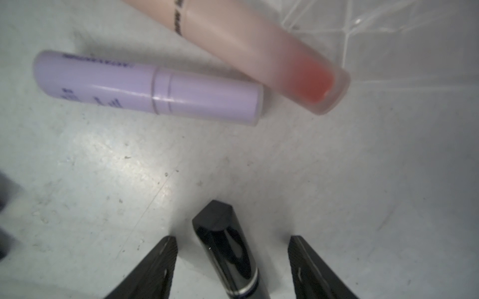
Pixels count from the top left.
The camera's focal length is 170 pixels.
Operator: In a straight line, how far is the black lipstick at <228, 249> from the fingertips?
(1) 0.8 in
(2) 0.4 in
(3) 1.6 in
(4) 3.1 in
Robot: 1
